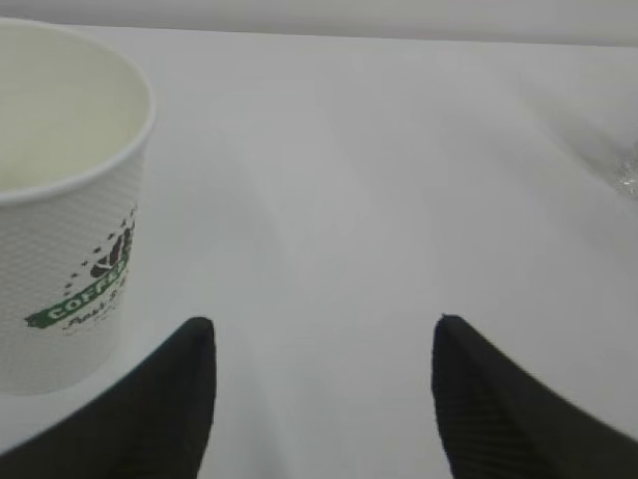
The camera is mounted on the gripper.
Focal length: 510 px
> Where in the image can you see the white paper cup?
(57, 194)
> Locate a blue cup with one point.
I can't tell, because I don't see any blue cup.
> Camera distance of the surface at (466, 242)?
approx. 31.0 cm
